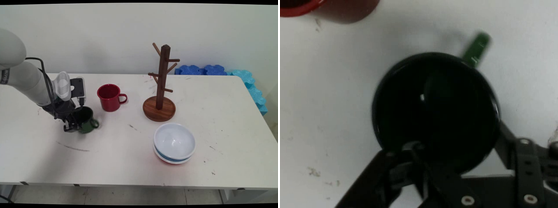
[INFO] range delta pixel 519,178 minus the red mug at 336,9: -3.9 inches.
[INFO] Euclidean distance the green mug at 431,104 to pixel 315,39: 5.5 inches.
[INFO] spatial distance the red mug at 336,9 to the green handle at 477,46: 4.4 inches.
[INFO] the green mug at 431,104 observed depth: 9.6 inches.
